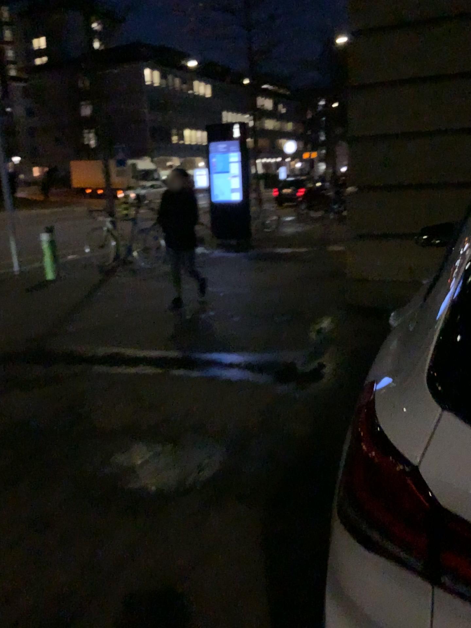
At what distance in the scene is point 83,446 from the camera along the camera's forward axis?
2.93 meters

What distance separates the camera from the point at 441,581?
31.4 inches

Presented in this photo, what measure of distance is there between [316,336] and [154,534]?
2872 millimetres

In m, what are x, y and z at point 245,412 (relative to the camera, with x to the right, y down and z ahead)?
(0.07, 0.67, 3.36)

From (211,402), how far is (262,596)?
1709 millimetres

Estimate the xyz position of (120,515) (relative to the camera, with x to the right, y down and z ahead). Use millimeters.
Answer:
(-508, 926, 2340)

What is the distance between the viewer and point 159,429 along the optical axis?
3129mm

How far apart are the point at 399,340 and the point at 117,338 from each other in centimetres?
397

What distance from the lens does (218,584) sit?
1.93 m

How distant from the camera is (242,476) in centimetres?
263

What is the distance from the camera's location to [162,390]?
12.2ft

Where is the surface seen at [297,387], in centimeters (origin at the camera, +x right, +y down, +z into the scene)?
(45, 57, 375)

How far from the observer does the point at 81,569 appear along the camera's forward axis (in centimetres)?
202

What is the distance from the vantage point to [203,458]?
2.80 m

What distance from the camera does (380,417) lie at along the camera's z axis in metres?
0.92
